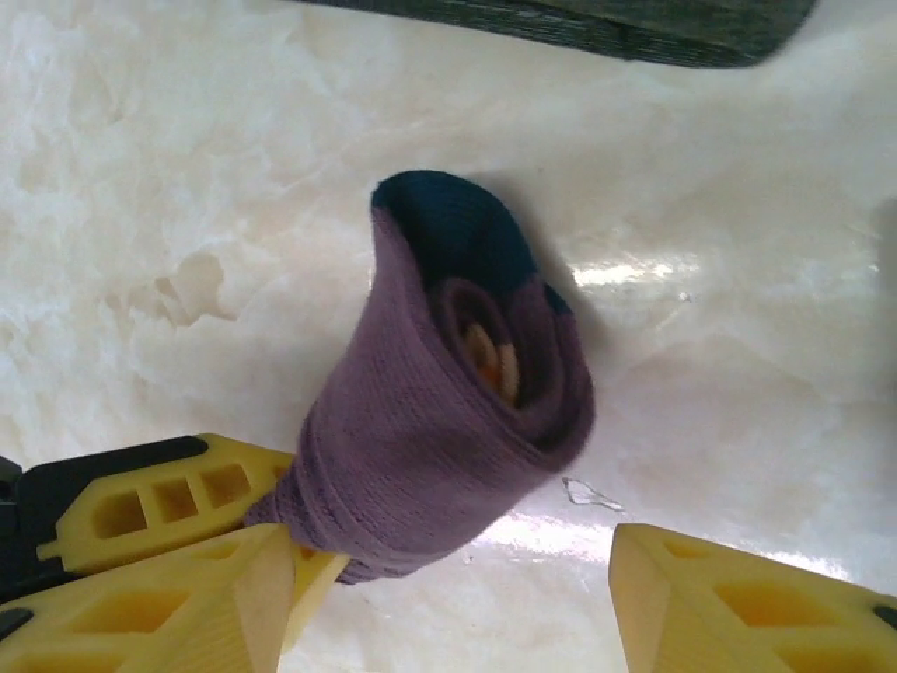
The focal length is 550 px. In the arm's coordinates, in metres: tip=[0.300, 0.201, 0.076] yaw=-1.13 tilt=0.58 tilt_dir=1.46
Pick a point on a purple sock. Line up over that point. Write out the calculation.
Purple sock: at (415, 456)
Where the gripper would land: (494, 510)
Error right in the image ≈ -0.015 m
Error up in the image ≈ 0.011 m
Image right, in the arm's axes = (cos(yaw), sin(yaw)) = (cos(-1.13), sin(-1.13)) = (0.427, -0.904)
Image up, in the arm's axes = (-sin(yaw), cos(yaw)) = (0.904, 0.427)
Move = error right * image right + error up * image up = -0.015 * (0.427, -0.904) + 0.011 * (0.904, 0.427) = (0.004, 0.018) m
Goal = tip + move = (0.300, 0.201) + (0.004, 0.018) = (0.304, 0.219) m
Distance to move = sqrt(0.004^2 + 0.018^2) = 0.018 m
Lined up already (within 0.02 m)? 0.018 < 0.02, so yes
